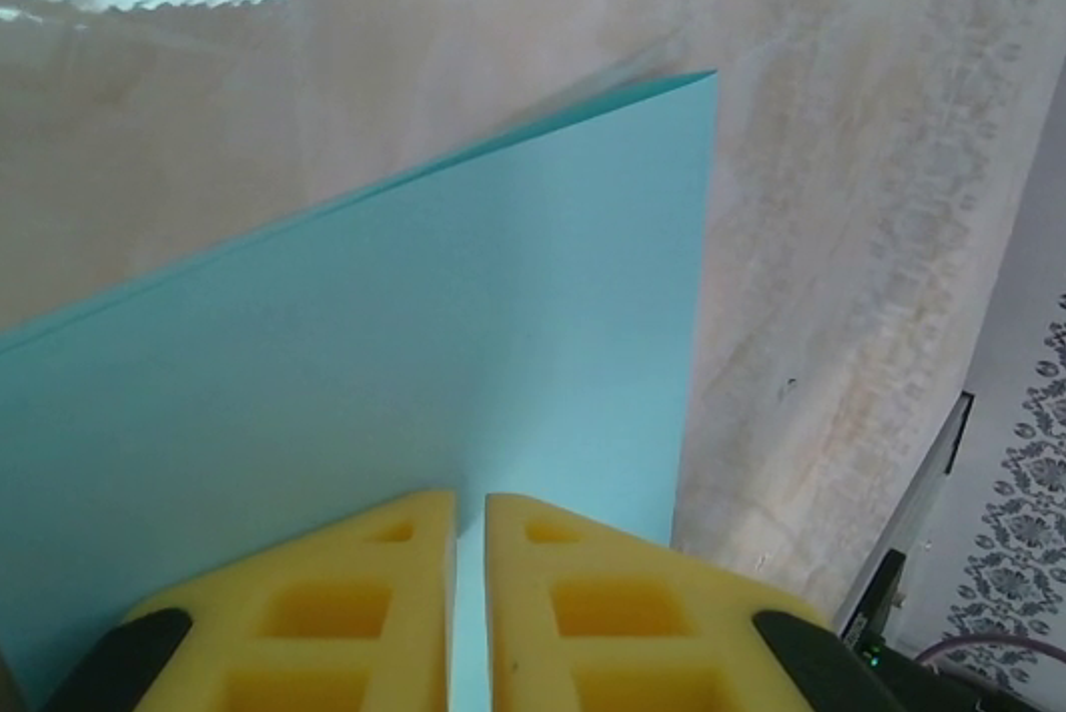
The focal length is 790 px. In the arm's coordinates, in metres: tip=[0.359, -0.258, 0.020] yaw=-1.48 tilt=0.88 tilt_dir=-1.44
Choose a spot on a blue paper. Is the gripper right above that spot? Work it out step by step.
Blue paper: at (473, 325)
Going straight down, the gripper lands at: (441, 511)
Error right in the image ≈ 0.004 m
Error up in the image ≈ 0.025 m
Image right, in the arm's axes = (cos(yaw), sin(yaw)) = (cos(-1.48), sin(-1.48)) = (0.091, -0.996)
Image up, in the arm's axes = (-sin(yaw), cos(yaw)) = (0.996, 0.091)
Move = error right * image right + error up * image up = 0.004 * (0.091, -0.996) + 0.025 * (0.996, 0.091) = (0.025, -0.002) m
Target = tip + move = (0.359, -0.258) + (0.025, -0.002) = (0.384, -0.260) m
Distance to move = sqrt(0.025^2 + (-0.002)^2) = 0.025 m
Lined up (within 0.02 m)? 0.025 >= 0.02, so no
